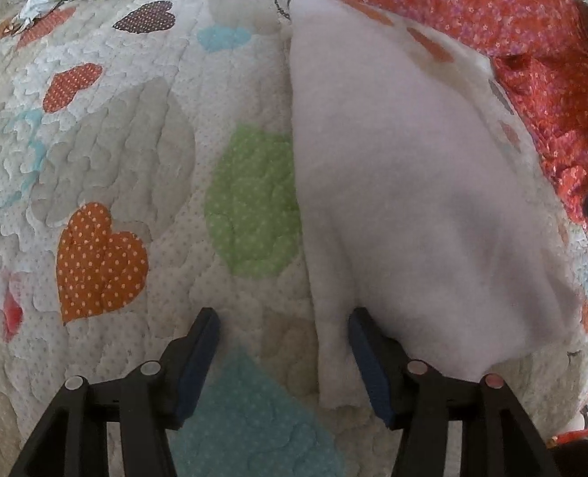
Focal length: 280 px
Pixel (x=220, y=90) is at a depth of 171mm.
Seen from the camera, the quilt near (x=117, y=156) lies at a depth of 134mm.
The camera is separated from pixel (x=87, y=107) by 142mm.
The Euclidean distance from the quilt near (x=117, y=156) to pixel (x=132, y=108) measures 43mm.
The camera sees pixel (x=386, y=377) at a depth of 72mm.
